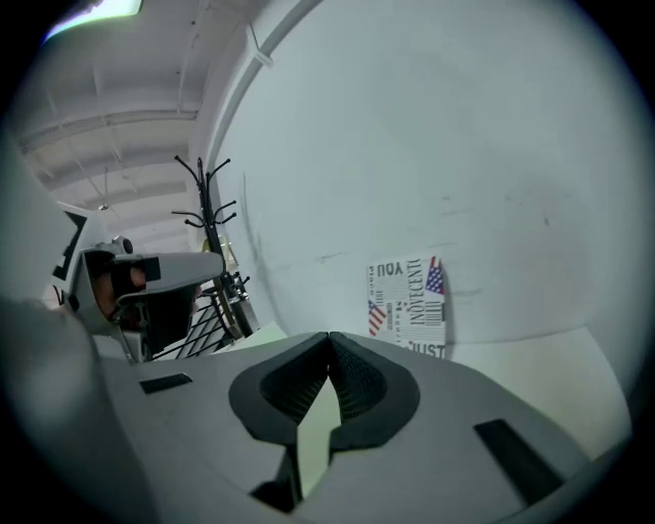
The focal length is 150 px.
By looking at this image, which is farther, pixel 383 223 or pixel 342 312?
pixel 342 312

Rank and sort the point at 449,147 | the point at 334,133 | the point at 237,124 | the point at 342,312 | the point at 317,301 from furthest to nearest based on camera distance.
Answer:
1. the point at 237,124
2. the point at 317,301
3. the point at 342,312
4. the point at 334,133
5. the point at 449,147

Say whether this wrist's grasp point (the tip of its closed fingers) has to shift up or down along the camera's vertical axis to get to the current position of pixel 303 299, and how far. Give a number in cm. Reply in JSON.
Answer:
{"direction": "down", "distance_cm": 12.8}

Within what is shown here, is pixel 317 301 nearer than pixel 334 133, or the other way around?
pixel 334 133

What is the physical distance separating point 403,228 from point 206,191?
877 millimetres

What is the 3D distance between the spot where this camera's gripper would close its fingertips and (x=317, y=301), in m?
0.507

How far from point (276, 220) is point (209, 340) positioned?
266.6 cm

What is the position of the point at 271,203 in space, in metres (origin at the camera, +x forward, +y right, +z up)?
(0.644, -0.251, 0.243)

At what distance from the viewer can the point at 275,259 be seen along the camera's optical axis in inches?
28.71

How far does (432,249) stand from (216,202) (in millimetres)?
1674

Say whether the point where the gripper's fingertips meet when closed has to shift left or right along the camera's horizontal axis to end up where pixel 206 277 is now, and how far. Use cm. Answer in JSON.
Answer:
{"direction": "left", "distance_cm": 10.8}

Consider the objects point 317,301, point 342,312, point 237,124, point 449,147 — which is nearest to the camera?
point 449,147

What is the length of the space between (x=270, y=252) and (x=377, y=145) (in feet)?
2.088

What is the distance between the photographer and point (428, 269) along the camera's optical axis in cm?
28.4

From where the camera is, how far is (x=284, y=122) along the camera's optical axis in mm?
479

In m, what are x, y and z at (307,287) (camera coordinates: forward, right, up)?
(0.618, -0.084, -0.118)

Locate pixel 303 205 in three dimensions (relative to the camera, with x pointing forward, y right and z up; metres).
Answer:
(0.523, -0.087, 0.185)

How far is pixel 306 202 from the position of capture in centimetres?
51.0

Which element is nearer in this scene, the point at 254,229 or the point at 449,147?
the point at 449,147

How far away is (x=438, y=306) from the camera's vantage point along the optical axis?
25.8cm

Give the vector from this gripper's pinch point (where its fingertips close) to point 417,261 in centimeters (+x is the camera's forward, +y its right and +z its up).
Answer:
(19.6, 19.5, 4.5)

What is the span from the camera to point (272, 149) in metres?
0.560

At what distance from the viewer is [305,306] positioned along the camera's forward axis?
0.662 m

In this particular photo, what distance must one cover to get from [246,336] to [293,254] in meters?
0.487

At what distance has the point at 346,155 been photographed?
14.74 inches

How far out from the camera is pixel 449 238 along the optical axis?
0.275m

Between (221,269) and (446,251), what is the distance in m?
0.391
